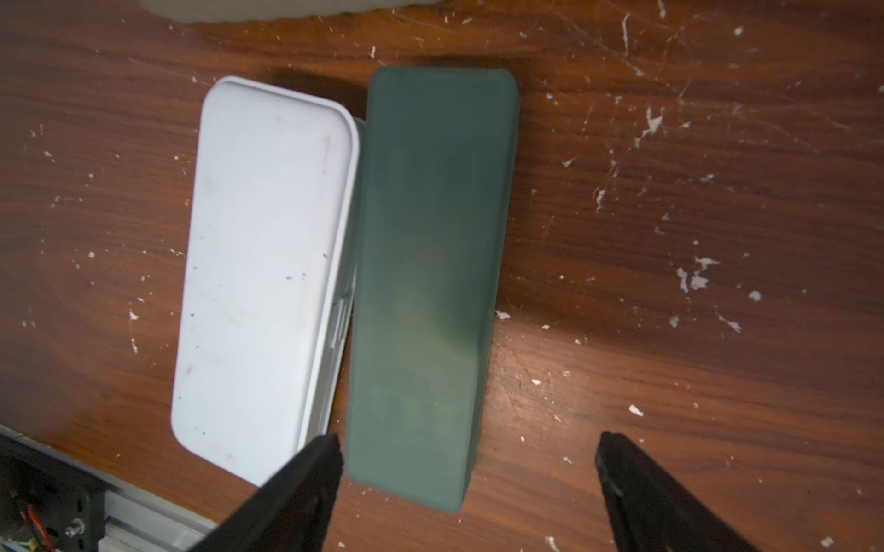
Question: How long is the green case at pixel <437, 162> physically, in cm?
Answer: Taking its longest dimension, the green case at pixel <437, 162> measures about 20cm.

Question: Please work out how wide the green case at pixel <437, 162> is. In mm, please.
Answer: The green case at pixel <437, 162> measures 69mm across.

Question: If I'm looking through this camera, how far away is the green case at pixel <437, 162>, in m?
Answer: Relative to the camera, the green case at pixel <437, 162> sits at a depth of 0.14m.

